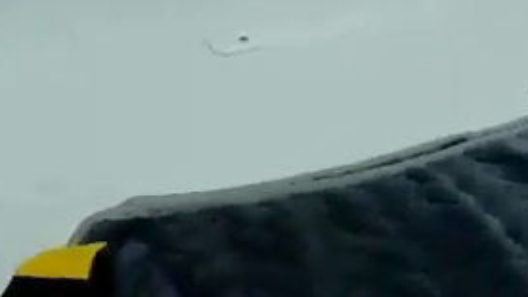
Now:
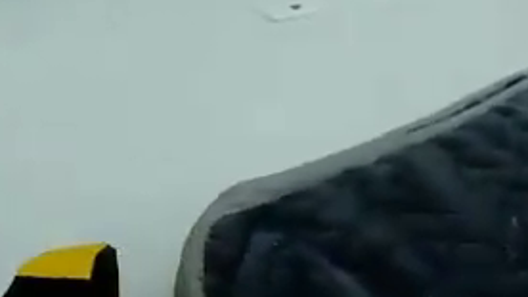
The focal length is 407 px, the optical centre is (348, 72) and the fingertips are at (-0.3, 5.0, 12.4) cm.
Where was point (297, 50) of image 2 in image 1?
[251, 83]
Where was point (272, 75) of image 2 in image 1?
[221, 110]
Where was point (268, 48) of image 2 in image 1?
[218, 82]
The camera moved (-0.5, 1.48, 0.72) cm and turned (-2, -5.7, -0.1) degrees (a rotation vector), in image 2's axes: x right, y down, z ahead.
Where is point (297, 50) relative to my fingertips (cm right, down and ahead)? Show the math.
In image 1: (251, 83)
Lens distortion: small
Without the rotation = (251, 83) rotated by (2, 5.7, 0.1) degrees = (293, 69)
Shift in y = 69 - 50 = 19 px
Pixels from centre = 69 - 72 = -3 px
Depth = (focal length * move down - pixels from centre * move ahead) / shift = (407 * 1.48 - (-3) * 0.72) / 19 = (602.36 - (-2.16)) / 19 = 604.52 / 19 = 31.8 cm
Right of the camera = (x - centre x) * depth / focal length = (297 - 348) * 31.8 / 407 = -4.0 cm
Down from the camera = (y - centre y) * depth / focal length = (50 - 72) * 31.8 / 407 = -1.7 cm
From the fingertips = (right, down, depth) - fingertips = (-4.0, -1.7, 31.8) - (-0.3, 5.0, 12.4) = (-3.7, -6.7, 19.4) cm
Between the fingers? no
